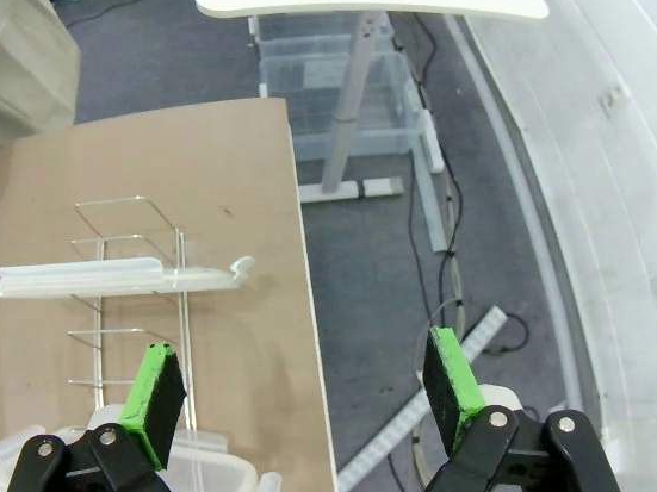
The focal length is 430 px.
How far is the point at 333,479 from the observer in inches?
13.91

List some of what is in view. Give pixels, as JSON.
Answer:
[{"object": "rack", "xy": [128, 301]}]

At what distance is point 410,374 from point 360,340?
190mm

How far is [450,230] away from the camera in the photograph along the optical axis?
4.761 feet

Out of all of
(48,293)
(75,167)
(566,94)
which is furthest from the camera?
(566,94)

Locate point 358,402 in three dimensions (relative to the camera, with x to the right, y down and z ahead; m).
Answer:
(0.091, 0.465, 1.236)

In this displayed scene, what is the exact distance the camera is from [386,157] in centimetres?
152.9

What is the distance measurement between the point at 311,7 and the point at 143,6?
1568mm

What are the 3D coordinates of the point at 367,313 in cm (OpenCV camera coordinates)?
(12.2, 21.0, 132.9)

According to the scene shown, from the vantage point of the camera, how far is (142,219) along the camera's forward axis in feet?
1.378

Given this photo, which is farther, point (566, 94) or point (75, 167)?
point (566, 94)

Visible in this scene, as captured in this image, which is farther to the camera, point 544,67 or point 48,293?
point 544,67

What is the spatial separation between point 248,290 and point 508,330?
1.192 m

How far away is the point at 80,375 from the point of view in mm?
361

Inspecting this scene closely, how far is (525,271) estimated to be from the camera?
142.9 cm

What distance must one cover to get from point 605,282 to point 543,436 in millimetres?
1386

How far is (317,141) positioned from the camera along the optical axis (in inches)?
58.52

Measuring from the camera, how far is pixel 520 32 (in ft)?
4.616
